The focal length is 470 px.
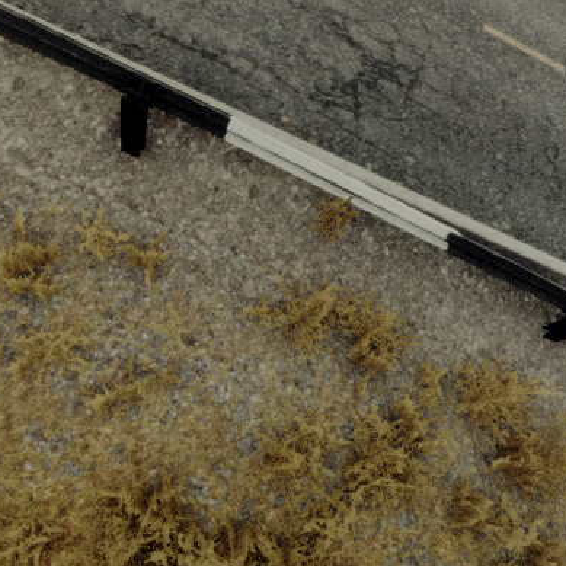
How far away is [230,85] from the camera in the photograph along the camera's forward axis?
16.7 ft

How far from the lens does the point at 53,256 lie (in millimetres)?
4005

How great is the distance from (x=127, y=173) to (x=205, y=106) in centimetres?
106

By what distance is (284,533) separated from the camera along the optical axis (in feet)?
12.6

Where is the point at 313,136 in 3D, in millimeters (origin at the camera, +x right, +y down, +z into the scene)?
(352, -1671, 5155)

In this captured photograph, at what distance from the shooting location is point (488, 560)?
13.7ft

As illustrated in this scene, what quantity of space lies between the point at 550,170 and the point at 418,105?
6.68 feet

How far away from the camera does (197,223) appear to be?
179 inches

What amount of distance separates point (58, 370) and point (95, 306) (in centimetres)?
57

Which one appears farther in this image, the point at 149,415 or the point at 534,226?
the point at 534,226

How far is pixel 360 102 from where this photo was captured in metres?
5.49

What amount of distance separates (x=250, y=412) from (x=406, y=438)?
1429 mm

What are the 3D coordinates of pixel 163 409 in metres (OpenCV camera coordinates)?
(-0.95, 1.01, 3.89)

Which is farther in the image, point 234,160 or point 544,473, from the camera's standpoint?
point 234,160

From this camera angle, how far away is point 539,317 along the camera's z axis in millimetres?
5302

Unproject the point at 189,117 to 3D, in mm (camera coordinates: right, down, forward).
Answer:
(-874, -1578, 4364)

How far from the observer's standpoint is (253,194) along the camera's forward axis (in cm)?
484

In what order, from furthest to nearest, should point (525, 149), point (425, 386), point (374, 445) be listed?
point (525, 149) → point (425, 386) → point (374, 445)

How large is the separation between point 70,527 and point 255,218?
9.74 ft

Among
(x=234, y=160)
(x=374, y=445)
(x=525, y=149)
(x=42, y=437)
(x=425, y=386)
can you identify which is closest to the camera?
(x=42, y=437)

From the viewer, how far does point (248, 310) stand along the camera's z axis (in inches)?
167

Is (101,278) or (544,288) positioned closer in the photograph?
(101,278)

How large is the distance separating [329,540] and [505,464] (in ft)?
6.35
